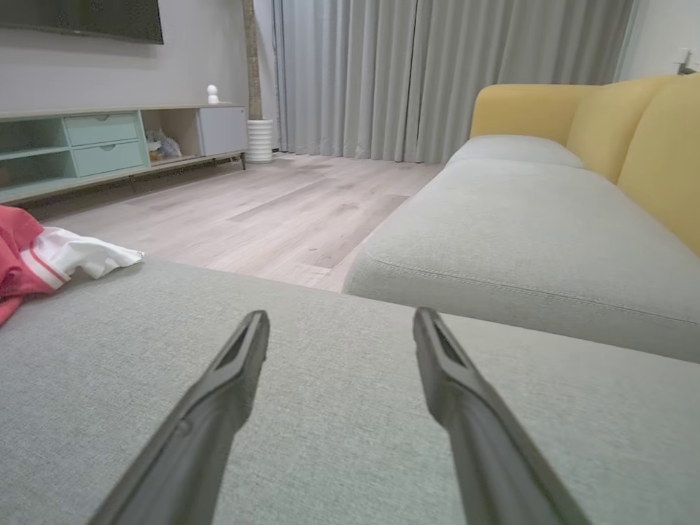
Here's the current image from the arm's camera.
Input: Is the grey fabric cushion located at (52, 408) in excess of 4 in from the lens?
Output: Yes.
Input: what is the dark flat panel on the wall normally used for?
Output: watching tv
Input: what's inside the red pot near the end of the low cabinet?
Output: the pot there is white, not red, and a trunk-like pole stands in it.
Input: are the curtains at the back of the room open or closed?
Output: closed
